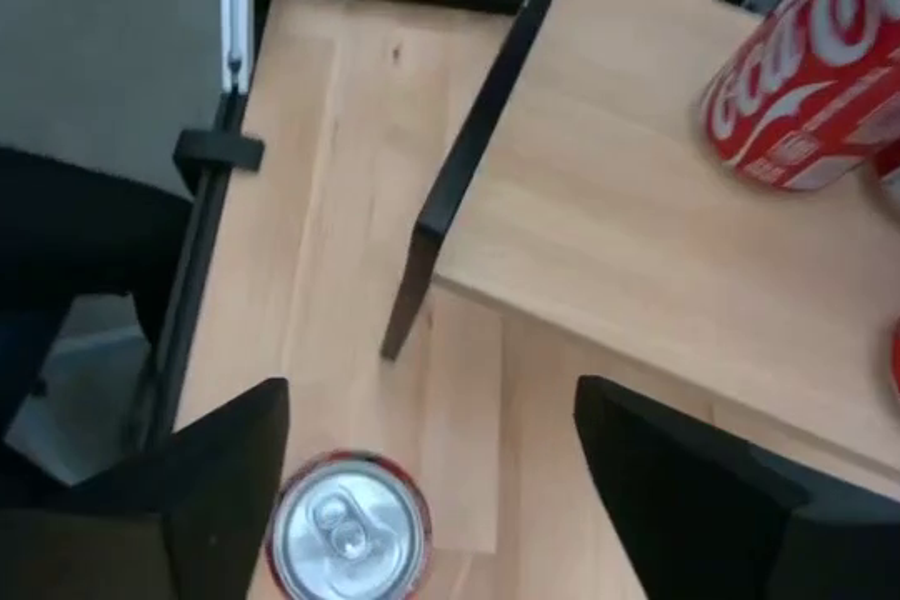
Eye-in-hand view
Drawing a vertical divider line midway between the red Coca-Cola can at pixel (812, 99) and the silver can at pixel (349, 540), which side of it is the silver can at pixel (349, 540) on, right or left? Left.
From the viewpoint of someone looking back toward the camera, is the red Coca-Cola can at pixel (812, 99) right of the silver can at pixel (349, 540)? No.
